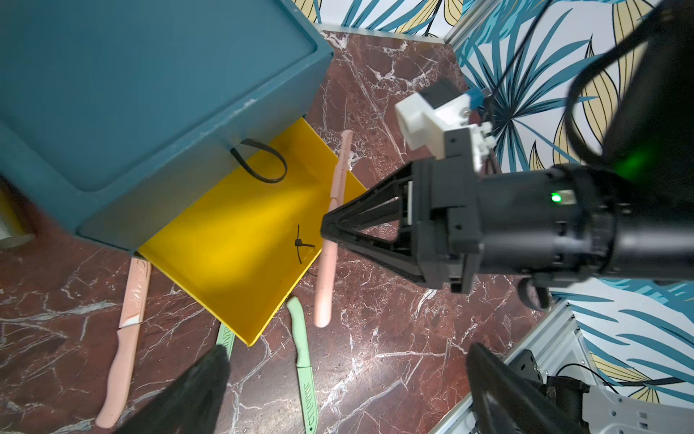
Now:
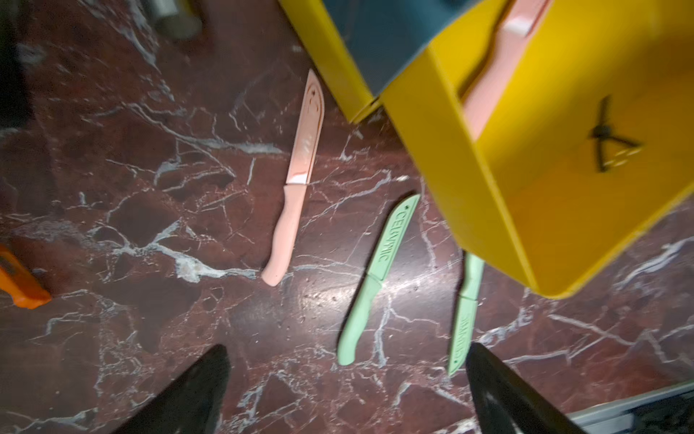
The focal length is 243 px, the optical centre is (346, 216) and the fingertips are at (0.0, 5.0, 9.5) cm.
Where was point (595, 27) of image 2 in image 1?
[286, 197]
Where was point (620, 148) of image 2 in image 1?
[309, 249]
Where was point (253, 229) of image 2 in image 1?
[87, 379]
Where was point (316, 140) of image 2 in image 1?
[145, 287]
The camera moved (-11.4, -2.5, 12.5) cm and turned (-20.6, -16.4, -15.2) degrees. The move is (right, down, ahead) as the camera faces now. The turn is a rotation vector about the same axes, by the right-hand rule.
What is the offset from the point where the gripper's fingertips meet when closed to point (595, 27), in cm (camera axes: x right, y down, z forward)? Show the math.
Match in image 1: (286, 197)
Lens distortion: small
Without the rotation = (286, 197) rotated by (20.6, 16.4, 15.2) degrees = (374, 97)
Parallax in x = 374 - 595 = -221 px
Pixels from centre = 374 - 346 = 28 px
Depth = (focal length * move right - pixels from centre * move ahead) / parallax = (243 * (-11.4) - 28 * 12.5) / (-221) = (-2770.2 - 350) / (-221) = -3120.2 / (-221) = 14.1 cm
Right of the camera ~ 14.5 cm
Down from the camera ~ -10.3 cm
From the fingertips = (right, down, depth) - fingertips = (14.5, -10.3, 14.1) - (0.0, 5.0, 9.5) = (14.5, -15.3, 4.6) cm
Between the fingers? no
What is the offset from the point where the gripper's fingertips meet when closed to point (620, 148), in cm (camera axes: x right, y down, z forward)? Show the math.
Match in image 1: (309, 249)
Lens distortion: small
Without the rotation = (309, 249) rotated by (20.6, 16.4, 15.2) degrees = (383, 159)
Parallax in x = 383 - 620 = -237 px
Pixels from centre = 383 - 346 = 37 px
Depth = (focal length * move right - pixels from centre * move ahead) / parallax = (243 * (-11.4) - 37 * 12.5) / (-237) = (-2770.2 - 462.5) / (-237) = -3232.7 / (-237) = 13.6 cm
Right of the camera ~ 15.4 cm
Down from the camera ~ -3.6 cm
From the fingertips = (right, down, depth) - fingertips = (15.4, -3.6, 13.6) - (0.0, 5.0, 9.5) = (15.4, -8.6, 4.1) cm
Between the fingers? no
